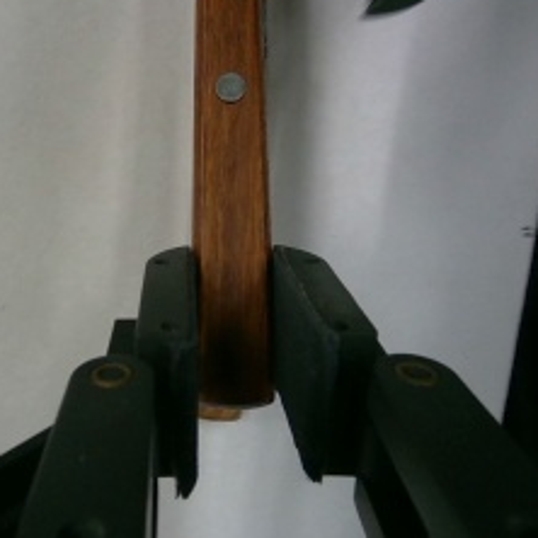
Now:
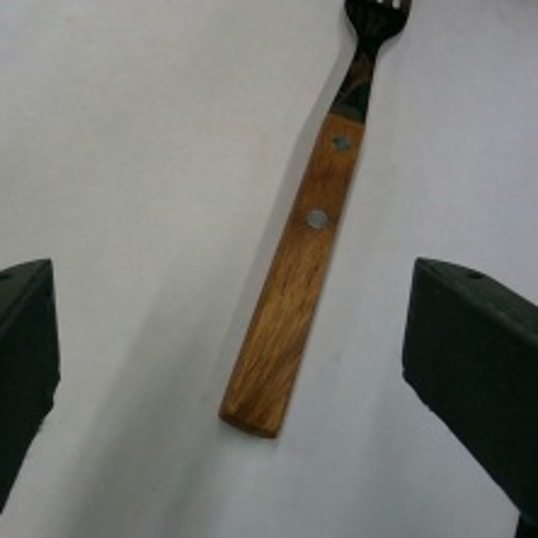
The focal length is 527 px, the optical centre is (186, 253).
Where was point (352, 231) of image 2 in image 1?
[283, 178]
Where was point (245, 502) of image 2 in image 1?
[231, 475]
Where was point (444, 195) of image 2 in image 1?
[381, 100]
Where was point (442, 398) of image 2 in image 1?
on the gripper
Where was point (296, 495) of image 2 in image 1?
[276, 458]
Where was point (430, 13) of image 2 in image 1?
out of view
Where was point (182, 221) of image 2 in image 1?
[109, 223]
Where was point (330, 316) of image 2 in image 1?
hidden
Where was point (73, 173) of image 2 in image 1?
out of view
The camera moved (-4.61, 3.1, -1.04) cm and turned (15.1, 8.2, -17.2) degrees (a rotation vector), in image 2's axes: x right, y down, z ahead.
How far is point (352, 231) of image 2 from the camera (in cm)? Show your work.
In image 1: (283, 178)
Lens distortion: small
Corrected for the turn = (283, 178) rotated by (-15.1, -8.2, 17.2) degrees = (204, 336)
Parallax in x = 204 - 352 = -148 px
Pixels from centre = 204 - 186 = 18 px
Depth = (focal length * move right - pixels from centre * move ahead) / parallax = (527 * (-4.61) - 18 * (-1.04)) / (-148) = (-2429.47 - (-18.72)) / (-148) = -2410.75 / (-148) = 16.3 cm
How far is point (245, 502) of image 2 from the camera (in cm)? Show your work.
In image 1: (231, 475)
Lens distortion: small
Corrected for the turn = (231, 475) rotated by (-15.1, -8.2, 17.2) degrees = (54, 657)
Parallax in x = 54 - 245 = -191 px
Pixels from centre = 54 - 186 = -132 px
Depth = (focal length * move right - pixels from centre * move ahead) / parallax = (527 * (-4.61) - (-132) * (-1.04)) / (-191) = (-2429.47 - 137.28) / (-191) = -2566.75 / (-191) = 13.4 cm
